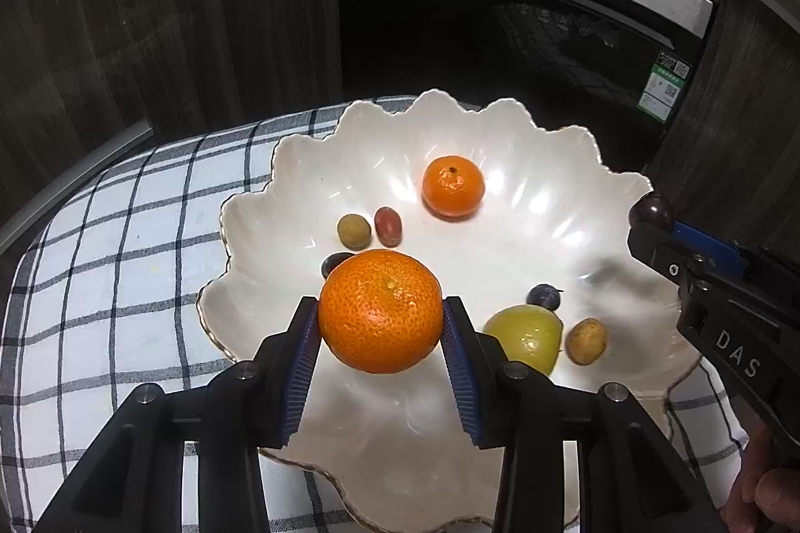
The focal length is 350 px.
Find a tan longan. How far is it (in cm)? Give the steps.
Location: (353, 230)
Edge pixels: (338, 235), (371, 229)
Size in the image = sqrt((371 - 338)^2 + (235 - 229)^2) = 34 px
Real size: about 2.3 cm
Distance = focal length * real size / size in the image = 350 * 2.3 / 34 = 23.7 cm
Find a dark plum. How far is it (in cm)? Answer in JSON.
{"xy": [652, 212], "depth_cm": 13.3}
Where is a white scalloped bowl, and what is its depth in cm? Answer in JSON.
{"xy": [530, 161], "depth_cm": 25.1}
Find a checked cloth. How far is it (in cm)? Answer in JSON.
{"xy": [120, 240], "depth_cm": 24.0}
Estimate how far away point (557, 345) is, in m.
0.147
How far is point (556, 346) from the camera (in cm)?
14.7
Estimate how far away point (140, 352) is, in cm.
18.2
